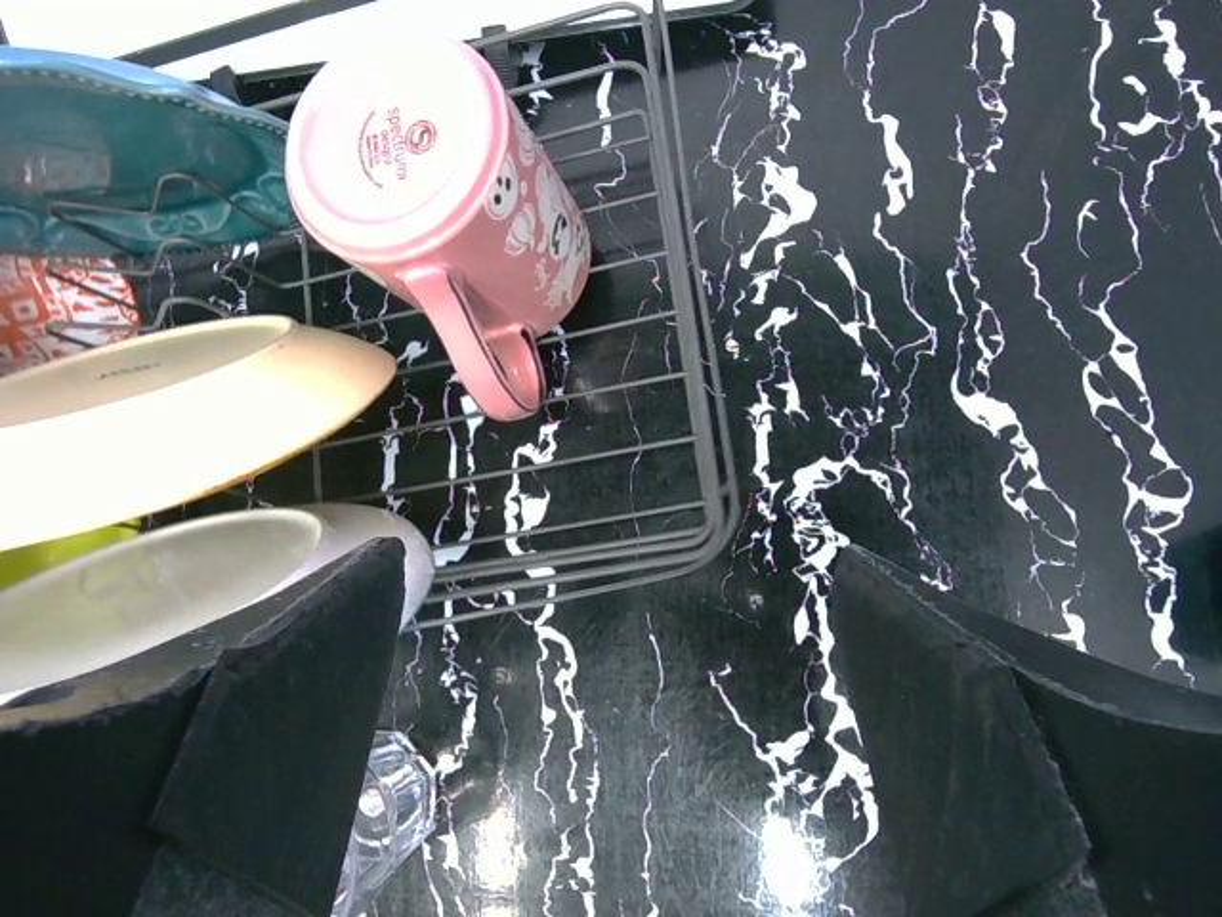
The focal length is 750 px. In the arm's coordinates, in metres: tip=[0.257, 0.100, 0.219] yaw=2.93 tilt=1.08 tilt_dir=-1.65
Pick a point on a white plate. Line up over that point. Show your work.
White plate: pixel (134, 428)
Going straight down, the gripper lands at: (717, 592)
Error right in the picture ≈ -0.166 m
Error up in the picture ≈ 0.048 m
Picture right, in the arm's axes = (cos(yaw), sin(yaw)) = (cos(2.93), sin(2.93)) = (-0.978, 0.210)
Picture up, in the arm's axes = (-sin(yaw), cos(yaw)) = (-0.210, -0.978)
Move = error right * picture right + error up * picture up = -0.166 * (-0.978, 0.210) + 0.048 * (-0.210, -0.978) = (0.152, -0.082) m
New position = tip + move = (0.257, 0.100) + (0.152, -0.082) = (0.409, 0.018) m
Distance to move = sqrt(0.152^2 + (-0.082)^2) = 0.173 m
Lined up to begin with (within 0.02 m)? 0.173 >= 0.02, so no
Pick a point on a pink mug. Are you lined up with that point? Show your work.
Pink mug: pixel (417, 172)
Going straight down, the gripper lands at: (717, 592)
Error right in the picture ≈ -0.083 m
Error up in the picture ≈ 0.138 m
Picture right, in the arm's axes = (cos(yaw), sin(yaw)) = (cos(2.93), sin(2.93)) = (-0.978, 0.210)
Picture up, in the arm's axes = (-sin(yaw), cos(yaw)) = (-0.210, -0.978)
Move = error right * picture right + error up * picture up = -0.083 * (-0.978, 0.210) + 0.138 * (-0.210, -0.978) = (0.052, -0.152) m
New position = tip + move = (0.257, 0.100) + (0.052, -0.152) = (0.309, -0.052) m
Distance to move = sqrt(0.052^2 + (-0.152)^2) = 0.161 m
Lined up (within 0.02 m)? 0.161 >= 0.02, so no
